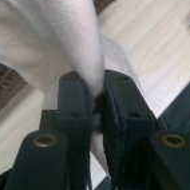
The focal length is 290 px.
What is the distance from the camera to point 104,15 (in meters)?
0.42

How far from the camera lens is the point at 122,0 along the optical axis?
42.6 cm

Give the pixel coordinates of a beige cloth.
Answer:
(50, 26)

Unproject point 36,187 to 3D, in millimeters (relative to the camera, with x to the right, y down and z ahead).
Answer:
(-11, 18, 56)

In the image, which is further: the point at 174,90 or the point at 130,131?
the point at 174,90

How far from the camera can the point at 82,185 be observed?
0.08 metres

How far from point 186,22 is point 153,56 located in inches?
3.32

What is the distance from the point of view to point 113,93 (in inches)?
3.70

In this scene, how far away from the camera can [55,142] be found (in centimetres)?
7.0

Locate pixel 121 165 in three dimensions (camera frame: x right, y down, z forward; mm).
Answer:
(7, 19, 83)

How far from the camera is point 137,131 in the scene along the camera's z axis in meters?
0.08

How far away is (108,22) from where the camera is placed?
419 mm

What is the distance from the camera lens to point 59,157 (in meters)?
0.07

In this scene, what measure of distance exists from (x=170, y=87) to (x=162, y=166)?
41.4 centimetres

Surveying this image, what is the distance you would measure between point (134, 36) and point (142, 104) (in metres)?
0.36

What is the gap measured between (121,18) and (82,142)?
0.37 m

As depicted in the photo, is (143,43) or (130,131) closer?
(130,131)
